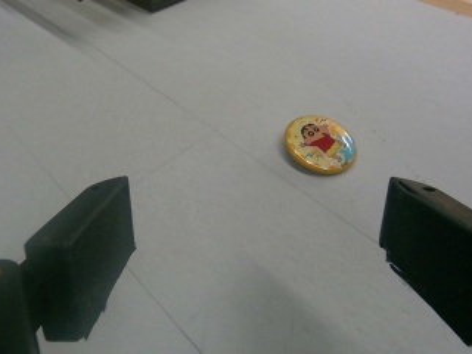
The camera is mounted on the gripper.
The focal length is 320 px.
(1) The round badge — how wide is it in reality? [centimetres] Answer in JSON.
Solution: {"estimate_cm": 4.4}
